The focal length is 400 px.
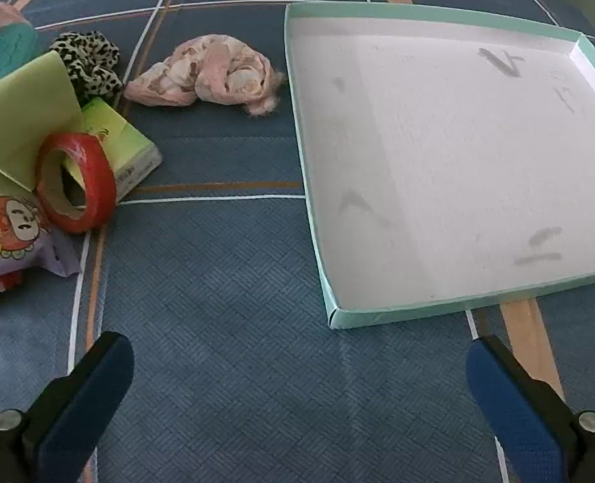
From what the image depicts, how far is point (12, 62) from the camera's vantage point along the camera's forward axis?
0.16 m

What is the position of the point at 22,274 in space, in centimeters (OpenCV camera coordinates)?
(-15.5, 2.0, 18.7)

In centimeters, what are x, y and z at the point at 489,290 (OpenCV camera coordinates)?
(10.4, 2.8, 19.8)

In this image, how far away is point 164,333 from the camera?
7.14 inches

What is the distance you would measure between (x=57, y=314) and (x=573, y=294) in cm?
29.2

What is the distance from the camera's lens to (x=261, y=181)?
0.23 m

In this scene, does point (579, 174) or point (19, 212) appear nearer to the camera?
point (19, 212)

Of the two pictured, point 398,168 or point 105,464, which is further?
point 398,168

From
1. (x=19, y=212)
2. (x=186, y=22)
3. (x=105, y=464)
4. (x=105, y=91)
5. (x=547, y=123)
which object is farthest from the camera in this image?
(x=186, y=22)

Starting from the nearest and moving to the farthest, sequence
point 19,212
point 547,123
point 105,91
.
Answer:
1. point 19,212
2. point 105,91
3. point 547,123

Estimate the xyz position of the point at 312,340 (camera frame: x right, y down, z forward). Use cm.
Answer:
(0.7, 4.7, 18.4)

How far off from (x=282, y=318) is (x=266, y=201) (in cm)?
6.7

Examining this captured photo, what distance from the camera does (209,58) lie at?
0.23m

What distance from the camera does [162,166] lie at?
22.7 centimetres

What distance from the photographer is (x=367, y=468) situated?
15.6 centimetres

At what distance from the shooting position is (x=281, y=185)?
22.4 cm

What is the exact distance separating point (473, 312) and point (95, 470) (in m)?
0.20

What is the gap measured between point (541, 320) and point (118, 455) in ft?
0.74

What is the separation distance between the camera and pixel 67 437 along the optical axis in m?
0.07

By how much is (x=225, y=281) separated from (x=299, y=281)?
0.121ft

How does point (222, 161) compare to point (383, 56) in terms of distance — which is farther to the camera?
point (383, 56)

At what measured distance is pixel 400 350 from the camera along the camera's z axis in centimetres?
18.3

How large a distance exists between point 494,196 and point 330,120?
11.4cm
